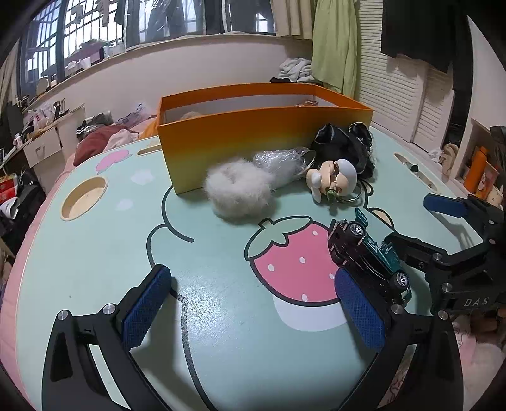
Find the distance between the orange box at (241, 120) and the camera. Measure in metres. approximately 0.135 metres
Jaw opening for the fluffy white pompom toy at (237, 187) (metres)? approximately 0.049 metres
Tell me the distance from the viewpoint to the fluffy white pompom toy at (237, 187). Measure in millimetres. approximately 134 millimetres
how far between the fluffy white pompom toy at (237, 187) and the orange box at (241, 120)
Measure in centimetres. approximately 5.2 centimetres
